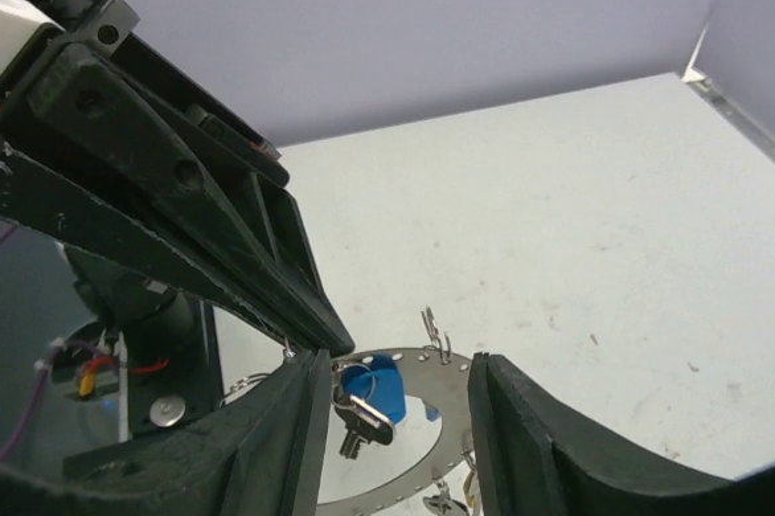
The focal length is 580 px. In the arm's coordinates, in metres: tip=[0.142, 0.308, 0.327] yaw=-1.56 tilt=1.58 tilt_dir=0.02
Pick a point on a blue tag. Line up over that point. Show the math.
Blue tag: at (384, 398)
Going straight down, the gripper lands: below the image
Offset right in the image ≈ -0.007 m
Offset up in the image ≈ 0.021 m
Image right, in the arm's axes = (cos(yaw), sin(yaw)) = (cos(-1.56), sin(-1.56)) = (0.011, -1.000)
Image up, in the arm's axes = (-sin(yaw), cos(yaw)) = (1.000, 0.011)
Move = offset right × image right + offset up × image up = -0.007 × (0.011, -1.000) + 0.021 × (1.000, 0.011) = (0.021, 0.007) m
Goal = tip + move = (0.142, 0.308) + (0.021, 0.007) = (0.163, 0.315) m
Distance to move = √(0.021² + 0.007²) = 0.022 m
Lined up before moving (within 0.02 m)? 0.022 ≥ 0.02, so no
